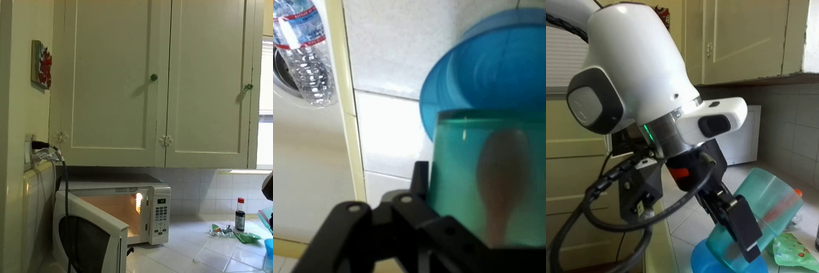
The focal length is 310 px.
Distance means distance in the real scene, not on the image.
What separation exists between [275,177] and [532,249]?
0.60m

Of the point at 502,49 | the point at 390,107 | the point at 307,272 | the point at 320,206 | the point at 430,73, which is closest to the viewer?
the point at 307,272

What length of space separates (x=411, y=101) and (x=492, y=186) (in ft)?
0.43

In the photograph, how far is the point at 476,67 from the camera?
21.5cm

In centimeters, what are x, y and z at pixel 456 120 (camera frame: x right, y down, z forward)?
(2.3, -0.8, 14.8)

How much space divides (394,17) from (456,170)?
4.50 inches

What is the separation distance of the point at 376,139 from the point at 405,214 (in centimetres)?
19.0

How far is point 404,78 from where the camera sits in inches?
9.36

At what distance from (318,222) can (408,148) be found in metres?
0.34

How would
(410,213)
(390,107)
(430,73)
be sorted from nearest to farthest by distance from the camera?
(410,213), (430,73), (390,107)

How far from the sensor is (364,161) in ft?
1.07

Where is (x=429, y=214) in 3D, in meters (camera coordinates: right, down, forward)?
(0.007, 0.028, 0.109)

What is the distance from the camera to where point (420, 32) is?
0.21 m

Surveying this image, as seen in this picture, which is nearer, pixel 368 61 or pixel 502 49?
pixel 502 49

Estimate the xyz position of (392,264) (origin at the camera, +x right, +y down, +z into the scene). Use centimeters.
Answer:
(-2.8, 21.6, 52.5)

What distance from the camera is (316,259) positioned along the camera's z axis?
0.294ft

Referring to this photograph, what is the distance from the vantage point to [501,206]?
0.457 ft

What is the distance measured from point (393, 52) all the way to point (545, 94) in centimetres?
11.3

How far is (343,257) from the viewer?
90 millimetres

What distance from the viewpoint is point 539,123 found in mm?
142

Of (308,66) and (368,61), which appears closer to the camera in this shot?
(368,61)

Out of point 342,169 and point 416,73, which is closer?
point 416,73

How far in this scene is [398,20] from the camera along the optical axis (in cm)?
20.6
